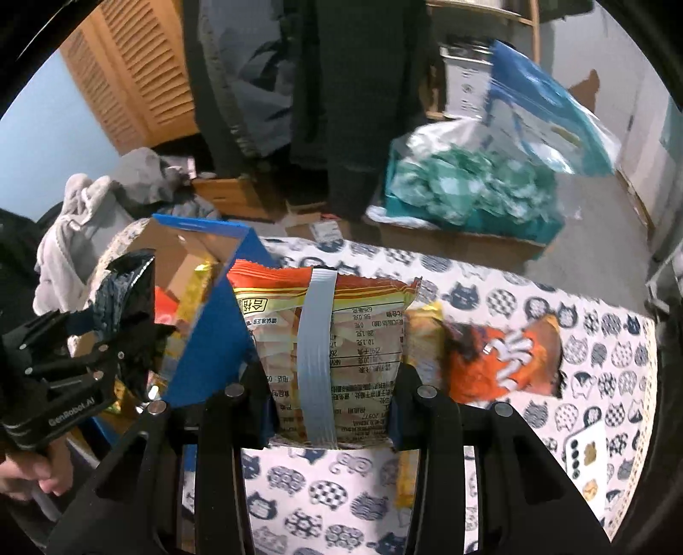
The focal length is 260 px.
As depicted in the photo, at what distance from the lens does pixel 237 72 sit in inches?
15.32

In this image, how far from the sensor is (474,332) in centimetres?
21.6

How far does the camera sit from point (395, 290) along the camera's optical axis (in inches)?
3.51

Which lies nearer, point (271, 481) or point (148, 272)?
point (148, 272)

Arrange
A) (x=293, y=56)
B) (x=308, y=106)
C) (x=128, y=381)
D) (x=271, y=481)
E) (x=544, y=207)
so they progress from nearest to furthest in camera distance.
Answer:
1. (x=128, y=381)
2. (x=271, y=481)
3. (x=544, y=207)
4. (x=293, y=56)
5. (x=308, y=106)

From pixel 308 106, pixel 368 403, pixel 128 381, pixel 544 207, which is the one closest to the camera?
pixel 368 403

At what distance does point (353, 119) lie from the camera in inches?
13.61

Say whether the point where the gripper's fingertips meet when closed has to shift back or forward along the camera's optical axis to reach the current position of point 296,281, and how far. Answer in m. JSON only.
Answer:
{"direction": "back", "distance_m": 0.036}

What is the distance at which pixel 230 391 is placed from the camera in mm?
77

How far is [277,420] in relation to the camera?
3.17 inches

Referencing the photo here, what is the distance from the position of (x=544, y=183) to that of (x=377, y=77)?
298 mm

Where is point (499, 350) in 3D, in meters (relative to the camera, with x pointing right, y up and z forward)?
(0.156, -0.069, 0.200)

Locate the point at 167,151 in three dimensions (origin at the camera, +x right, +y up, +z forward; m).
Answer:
(-0.655, 0.504, 0.827)

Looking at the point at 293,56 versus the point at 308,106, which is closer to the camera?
the point at 293,56

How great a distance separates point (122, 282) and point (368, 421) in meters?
0.171

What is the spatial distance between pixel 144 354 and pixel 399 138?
0.543 meters

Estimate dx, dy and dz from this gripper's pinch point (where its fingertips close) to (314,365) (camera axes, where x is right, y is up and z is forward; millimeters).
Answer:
(-6, 10, -53)

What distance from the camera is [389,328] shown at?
83mm

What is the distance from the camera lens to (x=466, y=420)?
6.7cm

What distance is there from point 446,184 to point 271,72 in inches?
16.57

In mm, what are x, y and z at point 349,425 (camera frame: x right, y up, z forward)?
(6, -51, 80)

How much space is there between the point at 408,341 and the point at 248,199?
78.0 centimetres

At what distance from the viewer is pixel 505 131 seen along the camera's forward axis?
313mm

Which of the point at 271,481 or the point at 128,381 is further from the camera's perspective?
the point at 271,481

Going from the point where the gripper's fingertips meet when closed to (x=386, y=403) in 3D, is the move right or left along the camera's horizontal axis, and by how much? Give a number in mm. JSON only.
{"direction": "right", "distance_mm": 17}

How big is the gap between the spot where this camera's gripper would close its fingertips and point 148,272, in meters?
0.130

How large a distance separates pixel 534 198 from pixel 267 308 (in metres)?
0.421
